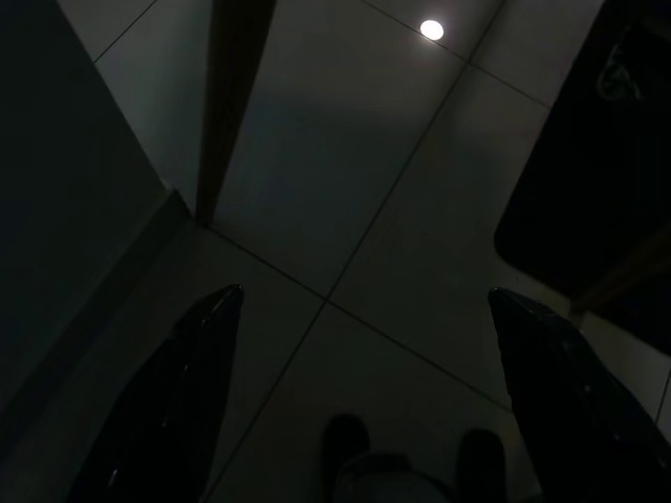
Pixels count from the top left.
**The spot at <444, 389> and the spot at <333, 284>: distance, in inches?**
9.5 inches.

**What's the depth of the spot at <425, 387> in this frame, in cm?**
67.4 centimetres.

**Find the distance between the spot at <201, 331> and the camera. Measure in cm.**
8.2 centimetres.

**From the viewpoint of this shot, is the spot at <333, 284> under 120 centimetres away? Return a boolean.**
True

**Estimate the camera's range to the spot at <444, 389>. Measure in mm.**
676 millimetres.

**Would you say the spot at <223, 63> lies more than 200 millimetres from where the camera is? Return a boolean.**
True

